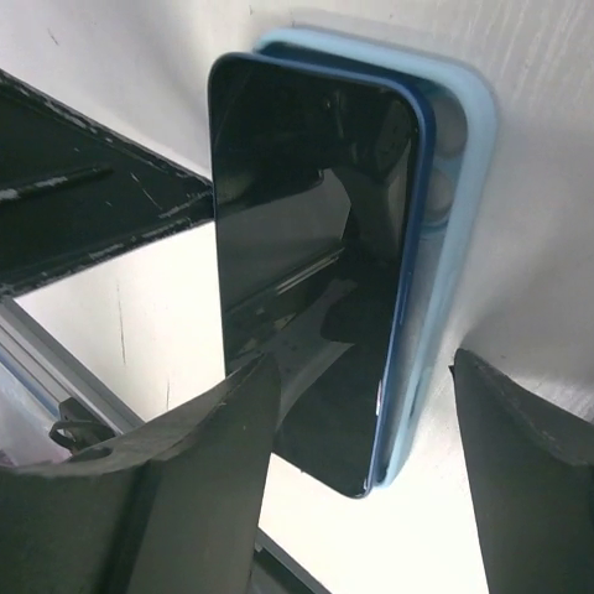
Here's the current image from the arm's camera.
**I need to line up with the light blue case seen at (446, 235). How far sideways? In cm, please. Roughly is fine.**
right: 2

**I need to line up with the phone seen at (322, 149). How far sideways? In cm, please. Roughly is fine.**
left: 1

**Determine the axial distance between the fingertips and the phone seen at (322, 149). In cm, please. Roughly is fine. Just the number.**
3

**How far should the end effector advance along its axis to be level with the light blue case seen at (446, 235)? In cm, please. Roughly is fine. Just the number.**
2

